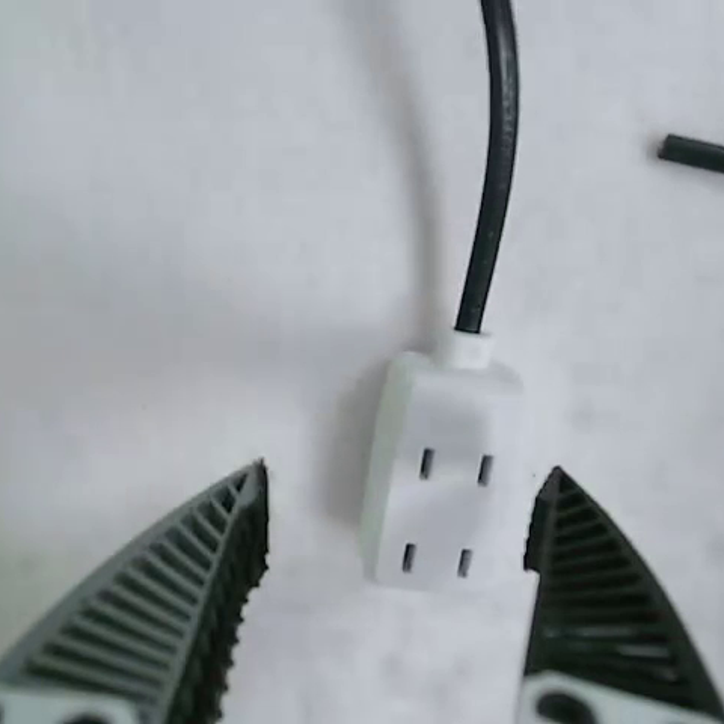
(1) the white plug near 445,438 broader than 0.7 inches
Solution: Yep
